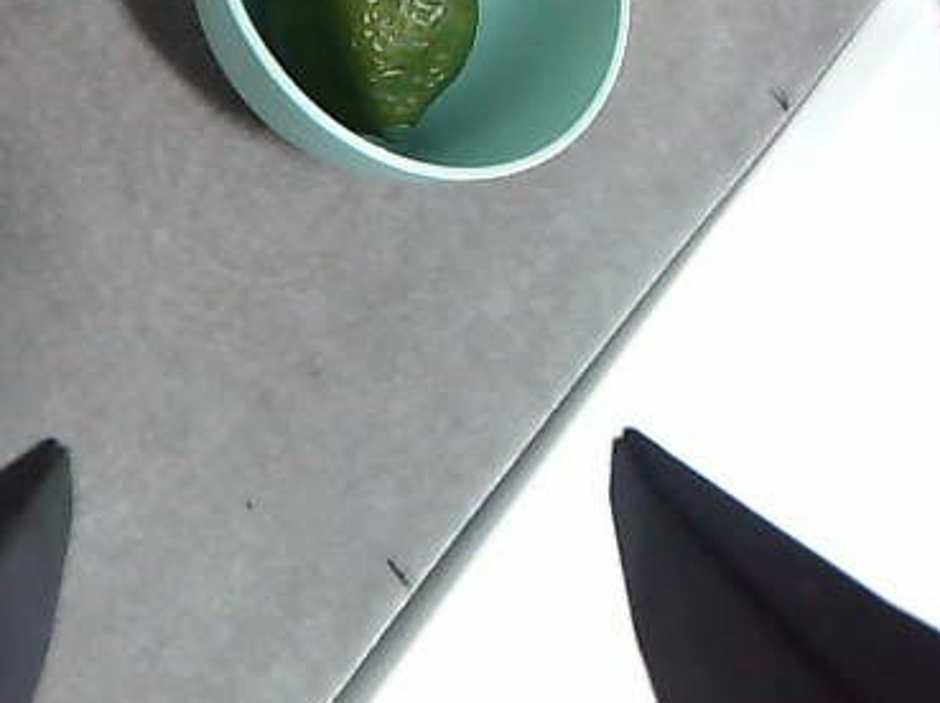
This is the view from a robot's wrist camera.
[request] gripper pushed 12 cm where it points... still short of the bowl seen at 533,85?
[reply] Yes.
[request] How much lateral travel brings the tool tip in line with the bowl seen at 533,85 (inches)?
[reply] Right: 2.0 in.
